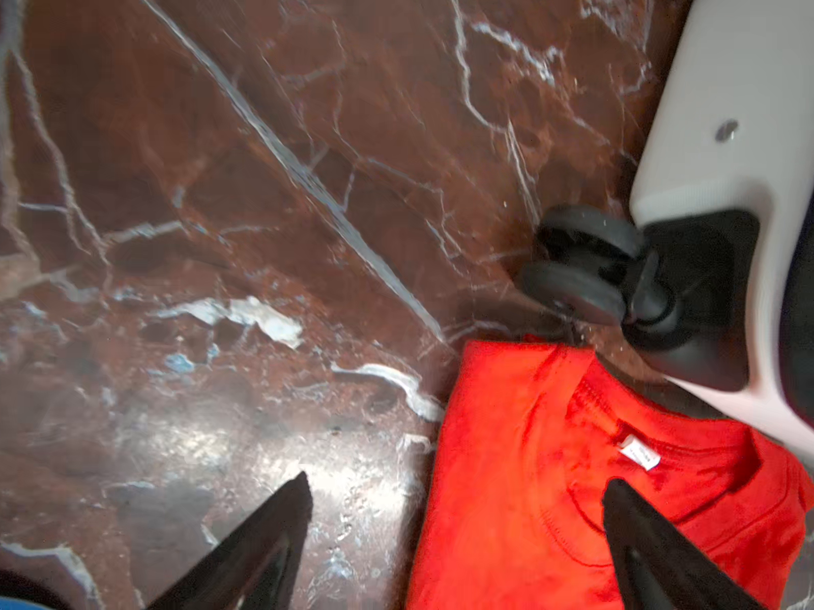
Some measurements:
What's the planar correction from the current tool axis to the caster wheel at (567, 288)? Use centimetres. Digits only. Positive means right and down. 5.3, -2.2
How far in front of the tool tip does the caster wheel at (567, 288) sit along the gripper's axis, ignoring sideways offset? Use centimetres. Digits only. 8.3
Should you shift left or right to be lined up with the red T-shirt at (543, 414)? right
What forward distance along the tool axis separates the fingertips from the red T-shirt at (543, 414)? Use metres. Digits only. 0.084
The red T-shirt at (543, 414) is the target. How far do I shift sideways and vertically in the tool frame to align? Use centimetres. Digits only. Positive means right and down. 5.1, 5.0
